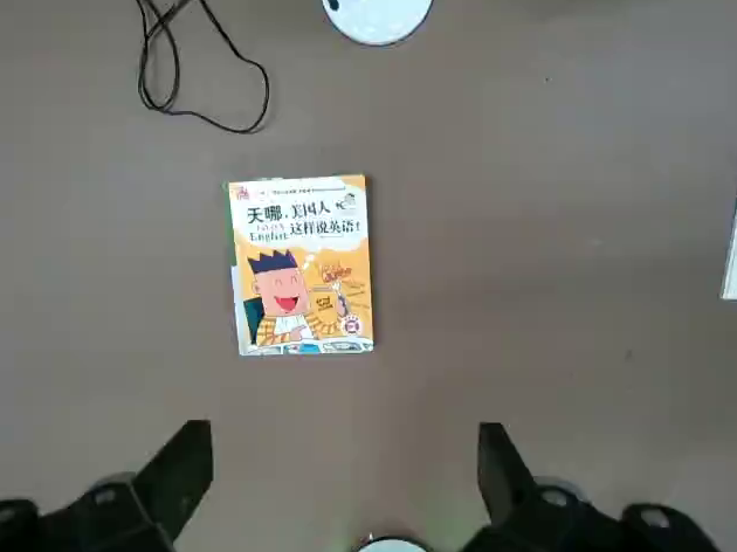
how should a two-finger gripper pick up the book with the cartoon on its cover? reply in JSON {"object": "book with cartoon cover", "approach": "from above", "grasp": "close the fingers on two opposite edges", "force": "gentle, to avoid bending the cover", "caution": "there may be more than one item stacked, so check the lift"}
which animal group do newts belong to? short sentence Newts are amphibians.
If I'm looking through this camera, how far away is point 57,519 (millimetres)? 98 millimeters
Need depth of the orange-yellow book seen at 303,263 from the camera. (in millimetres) 600 millimeters
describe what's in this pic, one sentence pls A view down onto a plain grey-brown surface with a colourful Chinese book about spoken English, a looped black cable, partly visible white round objects at the top and bottom edges, a pale item at the right edge, and two black gripper parts at the bottom.
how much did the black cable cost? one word Unknown
